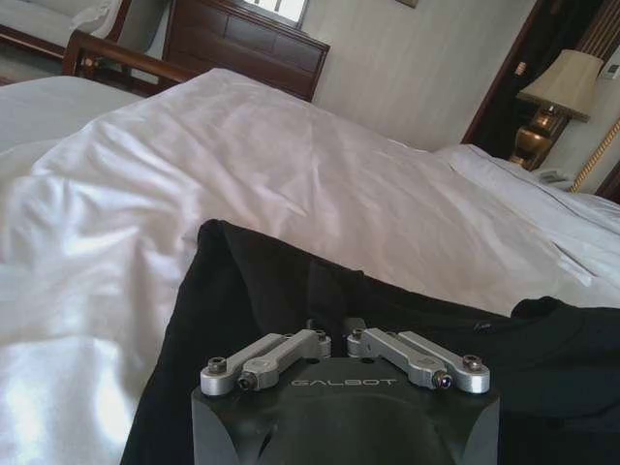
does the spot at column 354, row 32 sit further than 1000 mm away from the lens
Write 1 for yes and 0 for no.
1

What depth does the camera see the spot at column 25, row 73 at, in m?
2.574 m

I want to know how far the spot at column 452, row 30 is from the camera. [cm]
327.3 cm

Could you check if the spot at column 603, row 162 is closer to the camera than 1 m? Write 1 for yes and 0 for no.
0

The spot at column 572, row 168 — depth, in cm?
236.1 cm

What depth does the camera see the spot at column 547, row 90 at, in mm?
2225 mm

